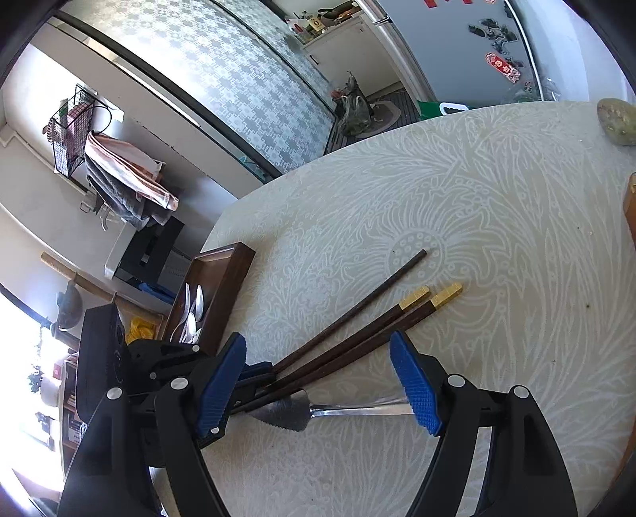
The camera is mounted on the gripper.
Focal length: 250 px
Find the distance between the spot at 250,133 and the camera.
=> 0.902 m
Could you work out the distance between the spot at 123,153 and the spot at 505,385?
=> 0.863 m
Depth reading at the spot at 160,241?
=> 0.907 m
